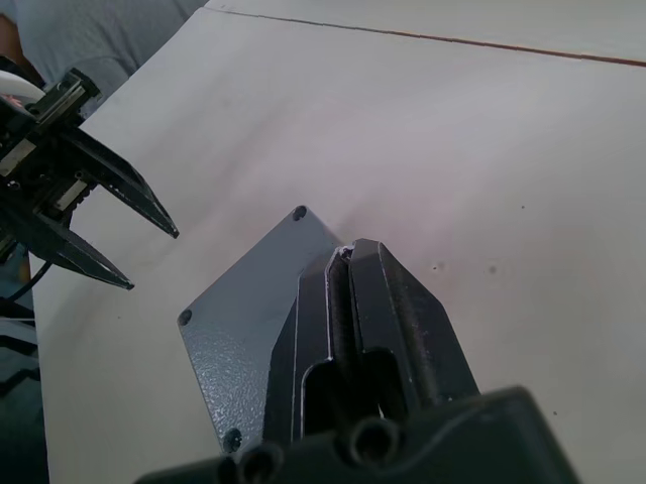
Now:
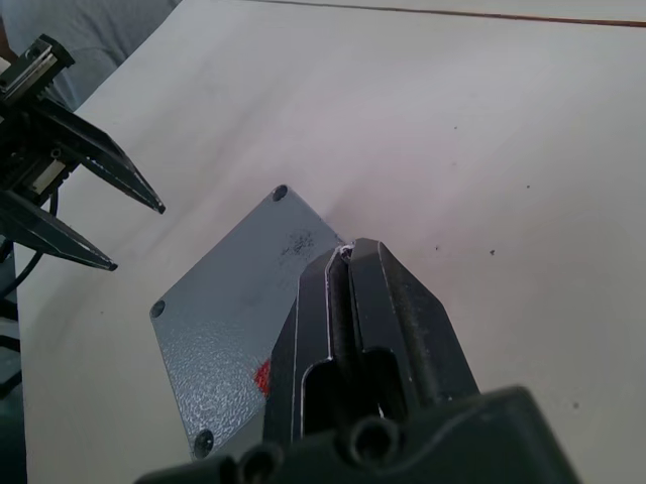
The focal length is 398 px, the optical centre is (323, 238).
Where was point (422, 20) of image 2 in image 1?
[422, 48]
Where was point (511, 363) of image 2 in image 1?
[496, 376]
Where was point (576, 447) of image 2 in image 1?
hidden
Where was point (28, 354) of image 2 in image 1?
[42, 358]
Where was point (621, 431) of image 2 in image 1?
[590, 438]
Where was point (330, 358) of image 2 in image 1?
on the gripper
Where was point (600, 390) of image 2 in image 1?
[573, 402]
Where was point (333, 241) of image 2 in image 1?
hidden
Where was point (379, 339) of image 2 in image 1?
on the gripper
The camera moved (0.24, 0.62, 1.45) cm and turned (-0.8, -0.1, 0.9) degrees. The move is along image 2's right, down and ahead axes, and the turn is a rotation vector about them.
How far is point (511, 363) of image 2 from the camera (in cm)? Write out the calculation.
Match in image 1: (496, 376)
Lens distortion: small
Without the rotation = (496, 376) rotated by (0.8, 0.1, -0.9) degrees = (498, 367)
Disparity in x = 498 - 511 = -13 px
Pixels from centre = 498 - 323 = 175 px
Depth = (focal length * move right - pixels from centre * move ahead) / disparity = (398 * 0.24 - 175 * 1.45) / (-13) = (95.52 - 253.75) / (-13) = -158.23 / (-13) = 12.2 cm
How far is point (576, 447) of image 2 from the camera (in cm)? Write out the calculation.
Match in image 1: hidden, so can't triangulate
Depth ~ 10.4 cm
